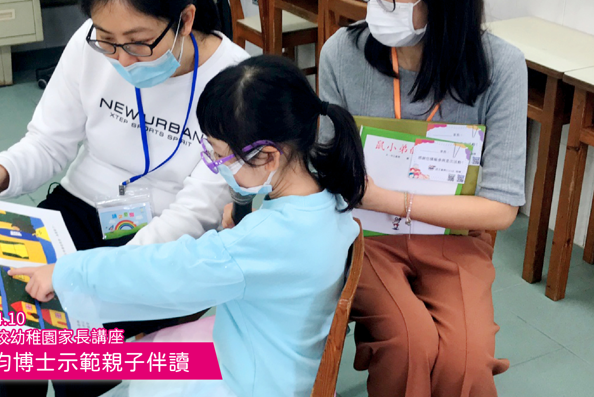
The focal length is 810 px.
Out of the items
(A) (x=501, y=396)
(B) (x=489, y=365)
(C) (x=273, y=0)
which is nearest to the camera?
(B) (x=489, y=365)

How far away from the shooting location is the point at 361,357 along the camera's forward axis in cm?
156

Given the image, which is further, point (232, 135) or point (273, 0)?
point (273, 0)

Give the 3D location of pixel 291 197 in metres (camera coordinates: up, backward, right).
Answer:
(0.00, -1.24, -0.01)

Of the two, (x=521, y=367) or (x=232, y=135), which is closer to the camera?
(x=232, y=135)

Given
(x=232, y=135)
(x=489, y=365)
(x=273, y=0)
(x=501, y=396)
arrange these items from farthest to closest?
(x=273, y=0) → (x=501, y=396) → (x=489, y=365) → (x=232, y=135)

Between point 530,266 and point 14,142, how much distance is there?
2.22 m

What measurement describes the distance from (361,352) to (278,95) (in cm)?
59

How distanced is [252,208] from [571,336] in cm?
107

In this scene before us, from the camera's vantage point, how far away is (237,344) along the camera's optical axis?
1284mm

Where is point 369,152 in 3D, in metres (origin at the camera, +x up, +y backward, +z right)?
(0.09, -1.63, 0.14)

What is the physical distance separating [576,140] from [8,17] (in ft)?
9.69

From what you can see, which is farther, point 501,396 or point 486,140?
point 501,396

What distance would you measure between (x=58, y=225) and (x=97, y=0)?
1.34 ft

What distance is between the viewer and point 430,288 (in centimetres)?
162

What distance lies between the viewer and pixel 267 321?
1.25 metres

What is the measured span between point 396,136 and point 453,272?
0.95 feet

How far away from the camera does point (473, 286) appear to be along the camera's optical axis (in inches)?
62.6

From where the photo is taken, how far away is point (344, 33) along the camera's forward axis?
172 centimetres

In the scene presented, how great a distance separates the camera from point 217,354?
132 centimetres

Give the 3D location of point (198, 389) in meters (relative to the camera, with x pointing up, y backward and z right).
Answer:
(-0.31, -1.29, -0.16)

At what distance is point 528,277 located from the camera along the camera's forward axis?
2.56m

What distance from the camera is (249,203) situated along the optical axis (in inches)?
62.7
